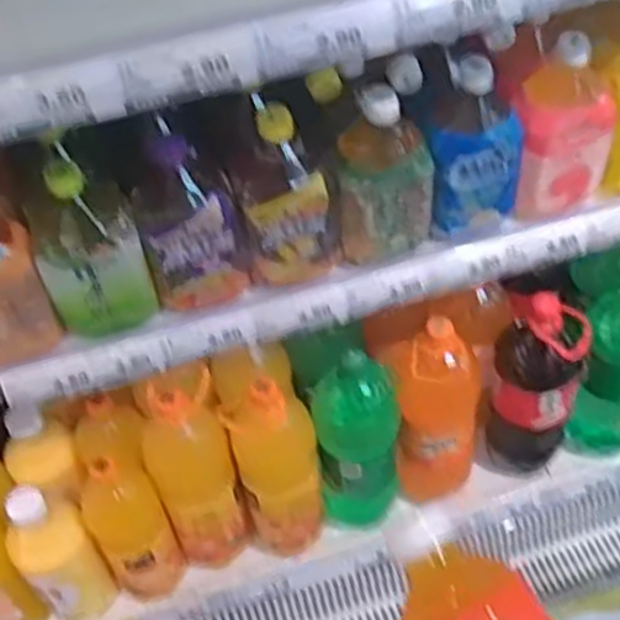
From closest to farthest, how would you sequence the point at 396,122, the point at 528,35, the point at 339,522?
1. the point at 396,122
2. the point at 528,35
3. the point at 339,522

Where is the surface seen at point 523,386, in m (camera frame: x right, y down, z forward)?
(0.251, 0.090, 1.033)

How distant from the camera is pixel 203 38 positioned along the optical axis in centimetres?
64.7

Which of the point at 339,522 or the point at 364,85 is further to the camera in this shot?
the point at 339,522

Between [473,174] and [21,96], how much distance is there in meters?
0.42

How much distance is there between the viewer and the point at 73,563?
1.02 metres

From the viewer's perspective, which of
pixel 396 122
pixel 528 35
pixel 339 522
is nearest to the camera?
pixel 396 122

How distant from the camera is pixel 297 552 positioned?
113.1 cm

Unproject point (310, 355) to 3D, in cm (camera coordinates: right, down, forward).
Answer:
(0.0, 5.5, 105.8)

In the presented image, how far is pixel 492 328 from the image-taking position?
1.04 m

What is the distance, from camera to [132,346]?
2.910 feet

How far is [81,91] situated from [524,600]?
46.8 centimetres

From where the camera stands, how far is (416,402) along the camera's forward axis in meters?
1.01

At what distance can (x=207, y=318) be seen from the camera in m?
0.89

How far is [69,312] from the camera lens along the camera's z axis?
840mm

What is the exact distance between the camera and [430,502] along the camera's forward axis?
1.15 m

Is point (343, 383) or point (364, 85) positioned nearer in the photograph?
point (364, 85)

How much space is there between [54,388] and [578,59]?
594 millimetres

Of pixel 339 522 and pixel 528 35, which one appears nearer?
pixel 528 35

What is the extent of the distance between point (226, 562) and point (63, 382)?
0.39 m

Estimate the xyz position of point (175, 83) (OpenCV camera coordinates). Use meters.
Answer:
(-0.101, -0.170, 0.656)

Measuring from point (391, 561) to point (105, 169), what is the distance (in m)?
0.63

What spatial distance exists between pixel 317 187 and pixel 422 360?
10.60 inches
